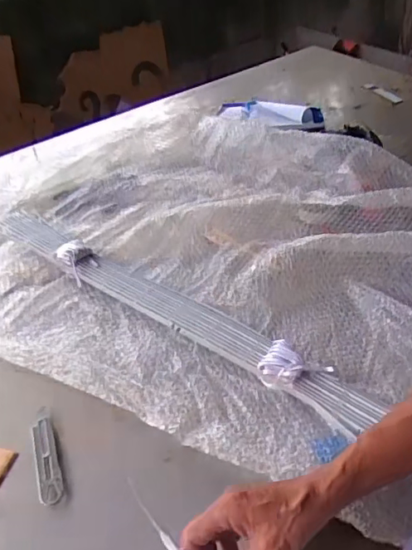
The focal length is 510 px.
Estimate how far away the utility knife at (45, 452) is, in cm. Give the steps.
Edge pixels: (40, 410), (53, 506)
True size across the line of sight ≈ 13.1 cm
Size in pixels = √((53 - 40)² + (506 - 410)²) = 97 px
Distance from the camera = focal length × true size / size in pixels = 510 × 13.1 / 97 = 68.9 cm
